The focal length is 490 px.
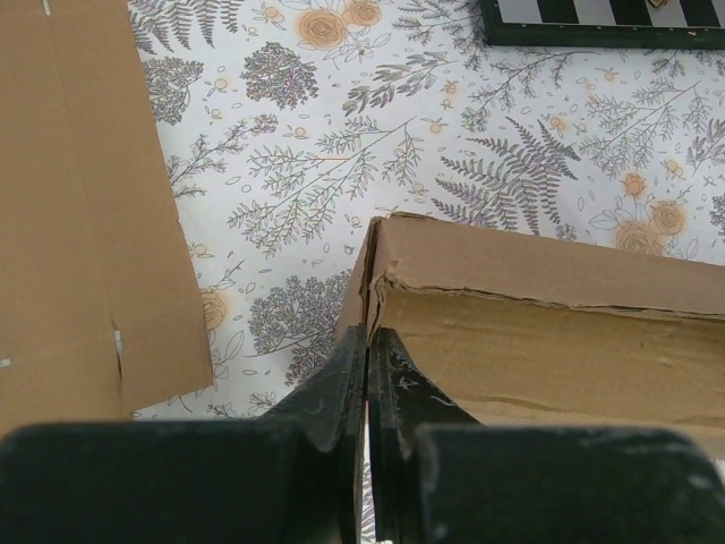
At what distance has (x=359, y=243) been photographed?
1.157ft

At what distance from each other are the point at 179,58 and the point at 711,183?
0.453m

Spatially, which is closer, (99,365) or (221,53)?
(99,365)

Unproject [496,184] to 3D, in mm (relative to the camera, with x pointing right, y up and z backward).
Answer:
(106, 69, -381)

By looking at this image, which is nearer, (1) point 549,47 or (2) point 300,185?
(2) point 300,185

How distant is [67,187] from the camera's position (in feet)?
1.110

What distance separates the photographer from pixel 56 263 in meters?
0.323

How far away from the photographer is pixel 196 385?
291 millimetres

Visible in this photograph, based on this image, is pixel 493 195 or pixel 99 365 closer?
pixel 99 365

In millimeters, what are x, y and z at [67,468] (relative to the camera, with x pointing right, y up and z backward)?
(-19, -13, -32)

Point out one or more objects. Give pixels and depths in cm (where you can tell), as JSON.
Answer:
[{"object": "wide flat cardboard sheet", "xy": [13, 204], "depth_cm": 33.1}, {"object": "chessboard", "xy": [636, 17]}, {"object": "box", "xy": [624, 329]}]

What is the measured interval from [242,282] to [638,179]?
13.00 inches

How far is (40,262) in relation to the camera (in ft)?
1.057

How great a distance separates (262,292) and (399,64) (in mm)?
222

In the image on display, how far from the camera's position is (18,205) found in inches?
13.04

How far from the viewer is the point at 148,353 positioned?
0.307m

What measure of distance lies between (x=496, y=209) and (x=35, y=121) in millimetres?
340

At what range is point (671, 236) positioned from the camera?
1.265ft
